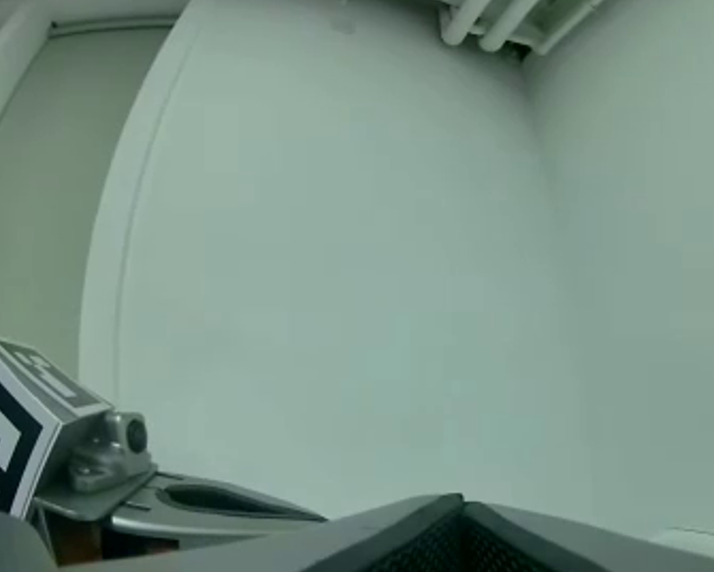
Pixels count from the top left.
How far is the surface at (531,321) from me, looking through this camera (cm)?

93.1 cm

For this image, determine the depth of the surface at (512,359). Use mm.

877 mm

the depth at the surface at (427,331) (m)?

0.846 m

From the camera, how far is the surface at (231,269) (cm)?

79.2 cm

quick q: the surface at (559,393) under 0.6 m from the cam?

no

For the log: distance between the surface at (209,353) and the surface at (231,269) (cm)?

19.4 cm

